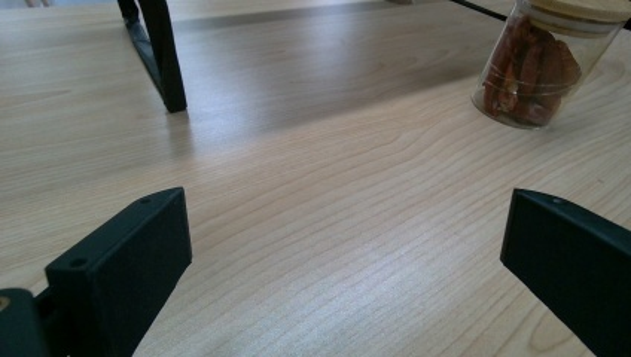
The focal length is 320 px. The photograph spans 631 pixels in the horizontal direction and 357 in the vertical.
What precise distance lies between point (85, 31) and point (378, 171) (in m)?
0.39

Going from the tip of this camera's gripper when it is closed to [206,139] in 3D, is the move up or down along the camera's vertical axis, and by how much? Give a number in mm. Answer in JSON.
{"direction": "up", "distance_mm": 38}

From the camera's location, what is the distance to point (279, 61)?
37.0 centimetres

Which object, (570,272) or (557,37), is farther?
(557,37)

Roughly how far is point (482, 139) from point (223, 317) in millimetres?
264

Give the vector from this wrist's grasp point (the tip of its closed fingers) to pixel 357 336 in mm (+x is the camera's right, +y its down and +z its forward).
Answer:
(11, 72, 47)

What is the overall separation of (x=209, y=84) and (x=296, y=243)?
0.673ft

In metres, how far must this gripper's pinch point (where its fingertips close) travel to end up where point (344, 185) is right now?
0.12

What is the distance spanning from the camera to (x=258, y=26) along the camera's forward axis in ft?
1.45

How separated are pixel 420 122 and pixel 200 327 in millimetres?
250

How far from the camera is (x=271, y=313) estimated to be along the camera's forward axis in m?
0.16

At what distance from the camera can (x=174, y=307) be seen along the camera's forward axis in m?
0.16

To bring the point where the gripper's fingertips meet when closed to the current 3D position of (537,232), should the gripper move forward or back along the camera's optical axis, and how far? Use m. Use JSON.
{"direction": "back", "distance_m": 0.029}

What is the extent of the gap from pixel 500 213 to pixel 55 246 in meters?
0.28

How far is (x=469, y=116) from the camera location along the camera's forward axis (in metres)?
0.32

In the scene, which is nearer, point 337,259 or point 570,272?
point 570,272

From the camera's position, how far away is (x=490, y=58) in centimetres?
31.8

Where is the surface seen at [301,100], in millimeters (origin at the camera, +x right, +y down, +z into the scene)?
(-12, -76, 316)

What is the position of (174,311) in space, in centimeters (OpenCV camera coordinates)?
(-6.9, 6.7, 16.0)

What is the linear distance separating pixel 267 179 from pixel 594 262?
191 millimetres

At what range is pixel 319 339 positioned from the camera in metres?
0.16

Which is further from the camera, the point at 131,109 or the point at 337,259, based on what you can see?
the point at 131,109

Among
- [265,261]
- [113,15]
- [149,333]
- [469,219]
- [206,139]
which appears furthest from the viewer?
[113,15]

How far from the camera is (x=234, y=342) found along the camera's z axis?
153 millimetres

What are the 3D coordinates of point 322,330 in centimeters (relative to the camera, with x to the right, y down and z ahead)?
(0.4, 7.6, 16.0)

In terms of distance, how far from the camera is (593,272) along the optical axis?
0.228 ft

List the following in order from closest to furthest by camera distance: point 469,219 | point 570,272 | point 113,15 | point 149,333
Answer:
point 570,272 → point 149,333 → point 469,219 → point 113,15
